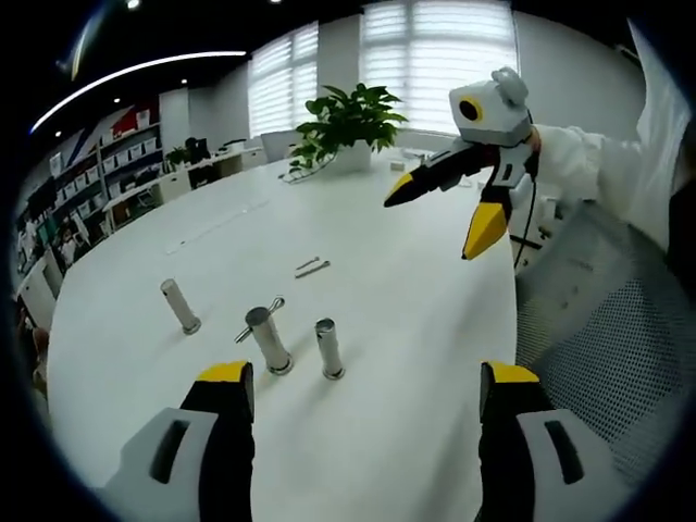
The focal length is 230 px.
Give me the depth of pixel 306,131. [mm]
737 mm
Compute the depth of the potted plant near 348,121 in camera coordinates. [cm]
69.9 cm
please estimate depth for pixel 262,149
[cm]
271.1 cm
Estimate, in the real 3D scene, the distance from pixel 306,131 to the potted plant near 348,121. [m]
0.165 m
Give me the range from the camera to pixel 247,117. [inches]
126.0 in
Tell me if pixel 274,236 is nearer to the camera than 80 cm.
Yes
